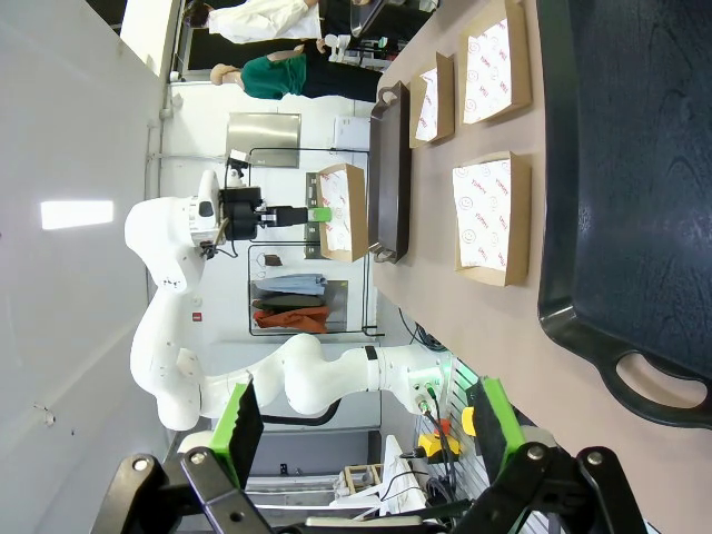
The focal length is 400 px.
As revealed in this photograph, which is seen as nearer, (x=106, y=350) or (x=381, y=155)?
(x=381, y=155)

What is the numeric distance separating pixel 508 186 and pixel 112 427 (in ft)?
11.553

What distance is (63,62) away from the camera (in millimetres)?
1858

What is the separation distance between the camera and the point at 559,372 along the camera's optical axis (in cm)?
34.8

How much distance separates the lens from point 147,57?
334.4cm

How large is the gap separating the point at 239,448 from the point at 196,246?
592 millimetres

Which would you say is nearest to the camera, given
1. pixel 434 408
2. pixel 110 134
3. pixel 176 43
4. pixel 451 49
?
pixel 451 49

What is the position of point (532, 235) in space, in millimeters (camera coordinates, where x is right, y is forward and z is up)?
(179, 395, 43)

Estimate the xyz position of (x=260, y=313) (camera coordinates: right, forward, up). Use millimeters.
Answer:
(-1019, 4001, -375)

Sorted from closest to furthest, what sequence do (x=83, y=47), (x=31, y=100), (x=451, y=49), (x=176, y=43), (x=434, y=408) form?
(x=451, y=49) < (x=434, y=408) < (x=31, y=100) < (x=83, y=47) < (x=176, y=43)

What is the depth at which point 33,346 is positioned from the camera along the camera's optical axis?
1827 mm

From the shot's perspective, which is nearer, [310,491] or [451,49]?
[451,49]

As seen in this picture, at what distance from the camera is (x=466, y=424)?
769 millimetres

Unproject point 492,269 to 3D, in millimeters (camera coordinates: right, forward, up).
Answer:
(155, 462, 8)

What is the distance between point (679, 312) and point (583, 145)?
16.6 cm

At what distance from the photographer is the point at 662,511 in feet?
0.644

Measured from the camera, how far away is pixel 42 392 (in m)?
1.871

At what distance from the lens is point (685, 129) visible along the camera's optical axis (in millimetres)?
192

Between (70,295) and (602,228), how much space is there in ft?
9.808

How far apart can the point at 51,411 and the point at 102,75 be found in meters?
2.474

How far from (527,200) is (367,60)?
304.3cm

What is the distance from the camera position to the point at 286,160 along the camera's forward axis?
13.821ft

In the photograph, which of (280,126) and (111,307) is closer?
(111,307)
